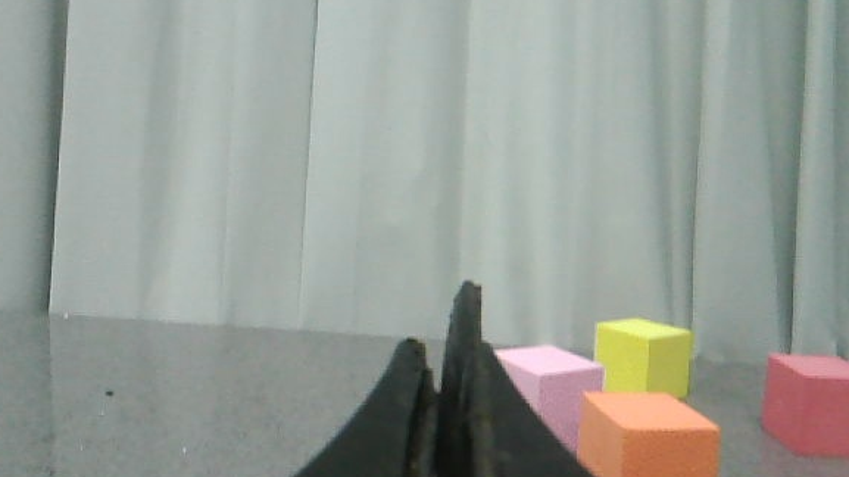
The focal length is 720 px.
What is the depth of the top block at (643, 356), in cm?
64.4
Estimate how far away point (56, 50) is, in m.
0.83
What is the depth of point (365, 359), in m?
0.72
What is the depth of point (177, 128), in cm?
82.6
